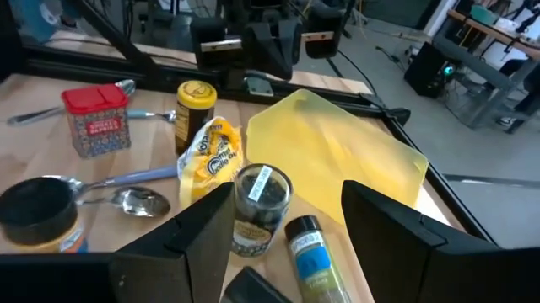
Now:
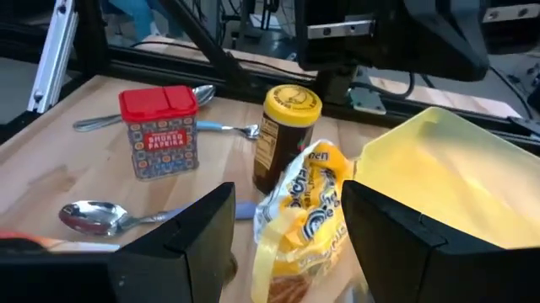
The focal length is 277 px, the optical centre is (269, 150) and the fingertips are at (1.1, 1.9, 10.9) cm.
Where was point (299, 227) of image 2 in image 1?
[204, 166]
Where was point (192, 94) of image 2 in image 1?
[121, 90]
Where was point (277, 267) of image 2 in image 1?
[193, 191]
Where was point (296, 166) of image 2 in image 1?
[201, 133]
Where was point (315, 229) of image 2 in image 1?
[215, 168]
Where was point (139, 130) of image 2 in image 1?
[82, 120]
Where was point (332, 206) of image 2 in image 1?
[227, 157]
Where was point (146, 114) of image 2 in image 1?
[88, 107]
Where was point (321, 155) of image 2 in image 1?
[217, 126]
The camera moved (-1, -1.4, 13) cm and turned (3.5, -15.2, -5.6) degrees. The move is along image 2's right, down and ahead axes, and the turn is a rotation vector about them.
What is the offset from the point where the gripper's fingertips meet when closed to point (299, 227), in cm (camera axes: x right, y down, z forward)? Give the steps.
Same point in image 1: (204, 166)
Lens distortion: small
With the camera's turn undone = (204, 166) rotated by (-3.5, 15.2, 5.6) degrees = (276, 180)
Disparity in y = 180 − 227 = -47 px
Pixels from centre = 180 − 150 = 30 px
Depth = (focal length × move down − pixels from centre × move ahead) / disparity = (277 × (-1.4) − 30 × 13) / (-47) = (-387.8 − 390) / (-47) = -777.8 / (-47) = 16.5 cm
Right of the camera = (x − centre x) × depth / focal length = (299 − 269) × 16.5 / 277 = 1.8 cm
Down from the camera = (y − centre y) × depth / focal length = (227 − 150) × 16.5 / 277 = 4.6 cm
Offset = (right, down, depth) − fingertips = (1.8, 4.6, 16.5) − (1.1, 1.9, 10.9) = (0.7, 2.7, 5.6) cm
Would closing now pinch that exact spot? no
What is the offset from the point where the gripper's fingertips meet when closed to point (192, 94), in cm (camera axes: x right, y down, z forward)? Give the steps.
Same point in image 1: (121, 90)
Lens distortion: small
With the camera's turn undone = (121, 90) rotated by (-3.5, 15.2, 5.6) degrees = (211, 103)
Disparity in x = 211 − 192 = 19 px
Pixels from centre = 211 − 269 = -58 px
Depth = (focal length × move right − pixels from centre × move ahead) / disparity = (277 × (-1) − (-58) × 13) / 19 = (-277 − (-754)) / 19 = 477 / 19 = 25.1 cm
Right of the camera = (x − centre x) × depth / focal length = (192 − 269) × 25.1 / 277 = -7.0 cm
Down from the camera = (y − centre y) × depth / focal length = (94 − 150) × 25.1 / 277 = -5.1 cm
Offset = (right, down, depth) − fingertips = (-7.0, -5.1, 25.1) − (1.1, 1.9, 10.9) = (-8.1, -7.0, 14.2) cm
Would closing now pinch that exact spot? no
